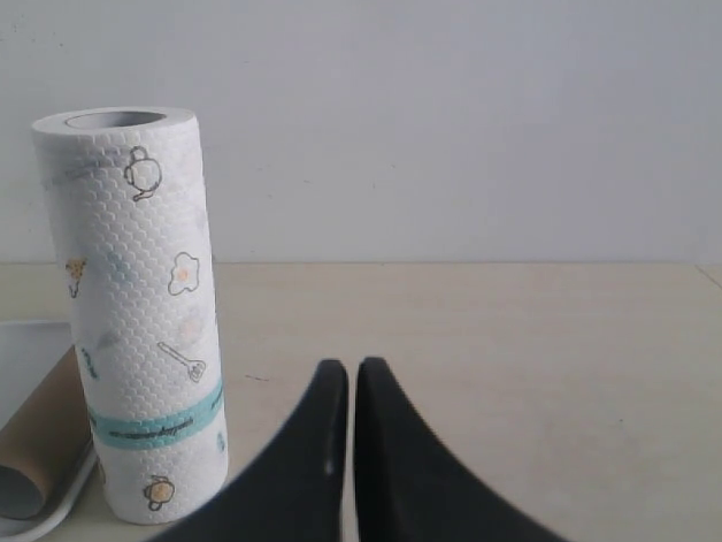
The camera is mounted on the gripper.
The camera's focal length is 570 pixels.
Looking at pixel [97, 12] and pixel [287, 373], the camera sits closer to pixel [287, 373].
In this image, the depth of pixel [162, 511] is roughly 14.5 inches.
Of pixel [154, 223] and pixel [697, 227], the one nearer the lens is pixel [154, 223].
